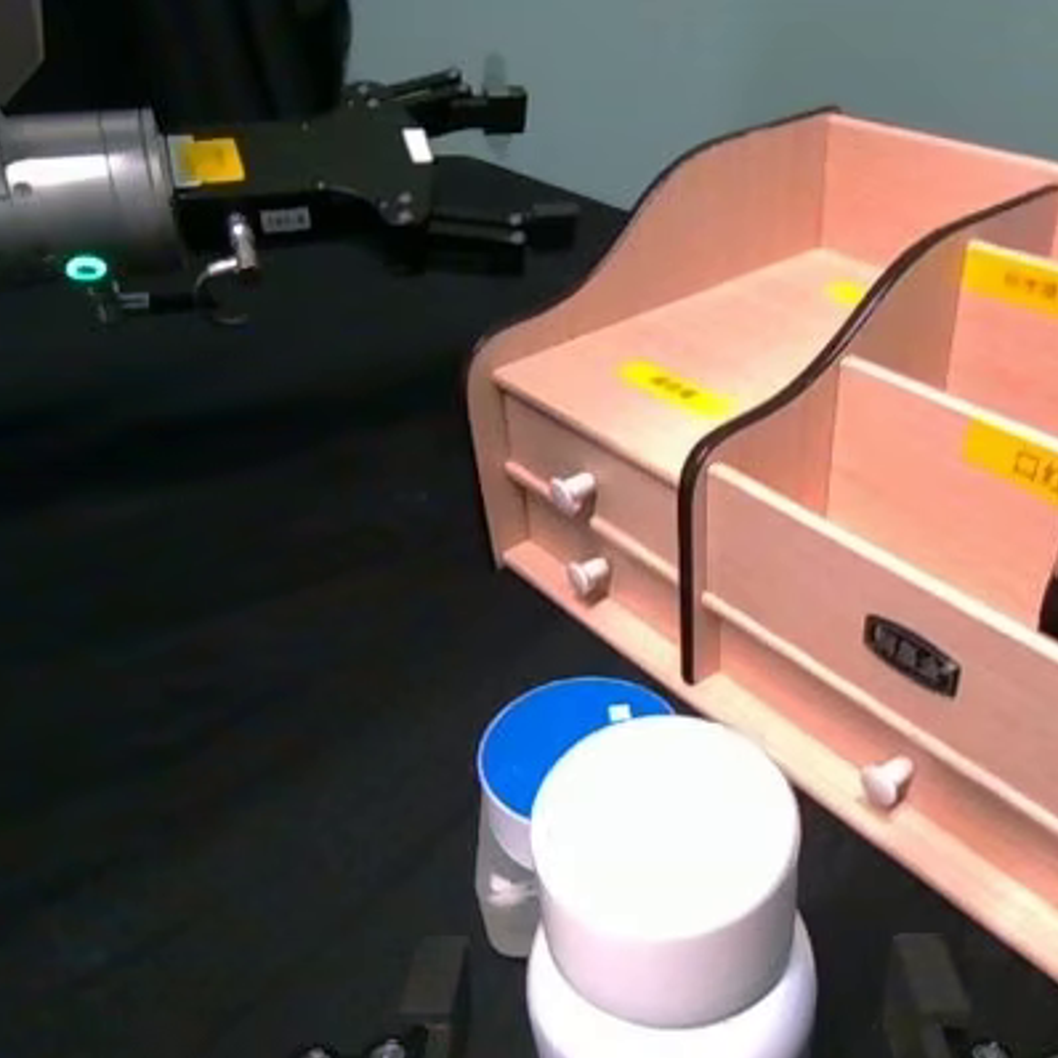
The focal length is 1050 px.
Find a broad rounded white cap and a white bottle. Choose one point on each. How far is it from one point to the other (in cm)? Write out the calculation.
Broad rounded white cap: at (665, 822), depth ≈ 13.4 cm
White bottle: at (671, 982), depth ≈ 13.0 cm
Offset across the image ≈ 1.9 cm
Depth offset = 13.4 - 13.0 = 0.4 cm
Total distance = √(offset across the image² + depth offset²) = √(1.9² + 0.4²) = 1.9 cm
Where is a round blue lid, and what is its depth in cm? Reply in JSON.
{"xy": [540, 724], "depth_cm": 27.4}
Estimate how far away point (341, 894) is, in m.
0.30
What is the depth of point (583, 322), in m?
0.39
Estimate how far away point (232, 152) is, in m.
0.39
